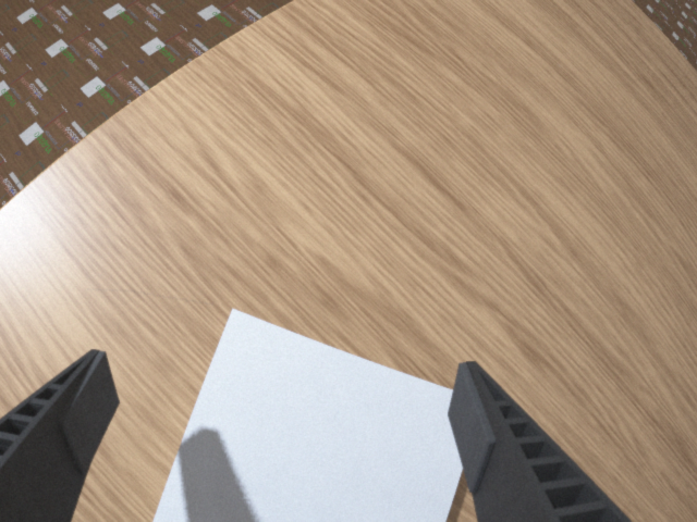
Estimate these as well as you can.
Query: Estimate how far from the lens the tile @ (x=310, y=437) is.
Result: 151 mm.
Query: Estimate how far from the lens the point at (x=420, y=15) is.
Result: 232 mm.
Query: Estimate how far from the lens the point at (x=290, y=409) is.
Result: 152 mm.
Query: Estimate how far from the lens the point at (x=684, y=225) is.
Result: 245 mm.
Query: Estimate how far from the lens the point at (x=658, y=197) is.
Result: 244 mm.
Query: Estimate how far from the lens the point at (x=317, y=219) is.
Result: 182 mm.
